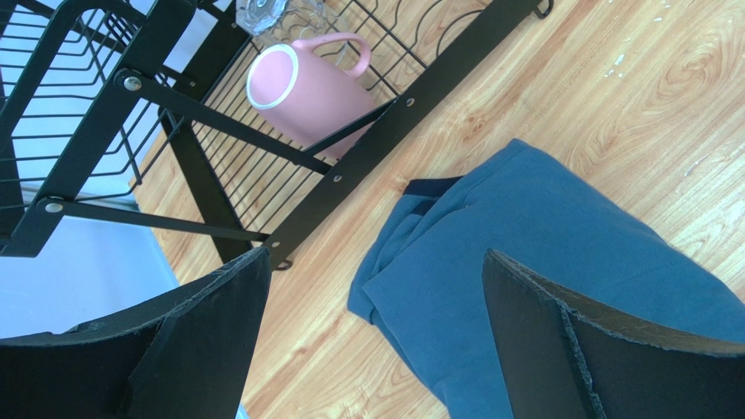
Question: How should the gripper move laterally to back off from the pink mug: to the right or to the left?
Answer: right

Question: Are my jaws positioned on the left of the blue-grey cloth seen at <542, 254>? Write 1 for yes and 0 for no.
Answer: 1

Question: From the pink mug, is the blue-grey cloth seen at <542, 254> down or up in the frame?
Answer: down

